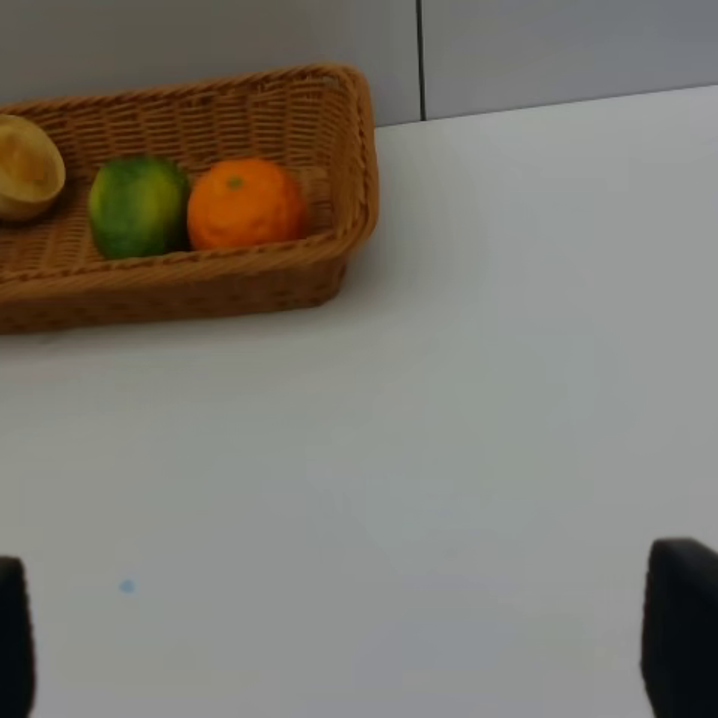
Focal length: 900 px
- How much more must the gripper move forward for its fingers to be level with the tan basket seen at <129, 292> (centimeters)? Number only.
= 40.4
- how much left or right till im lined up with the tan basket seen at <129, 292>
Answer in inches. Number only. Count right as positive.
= -4.1
